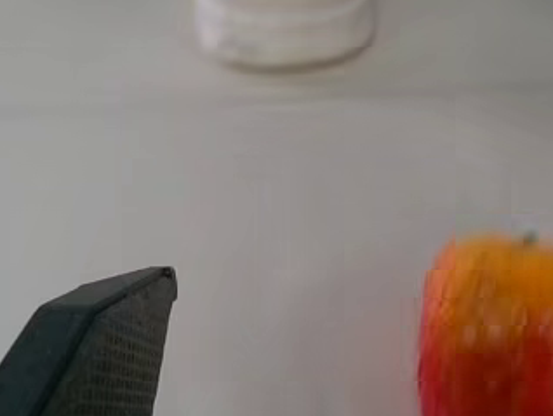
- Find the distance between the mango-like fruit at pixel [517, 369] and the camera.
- 14.9 cm
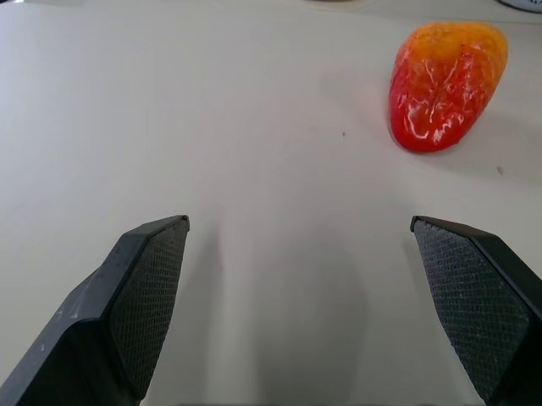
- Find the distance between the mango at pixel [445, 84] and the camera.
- 15.4 cm
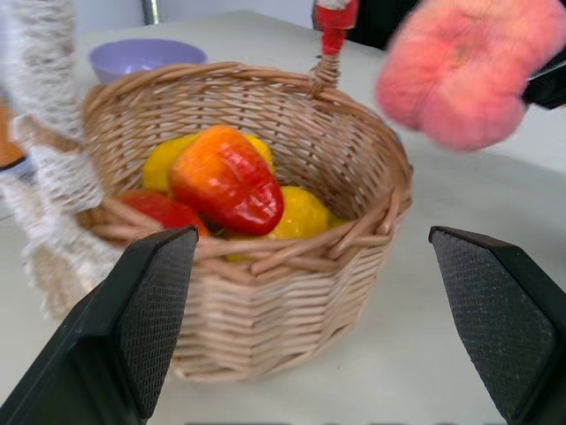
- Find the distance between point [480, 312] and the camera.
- 7.9 cm
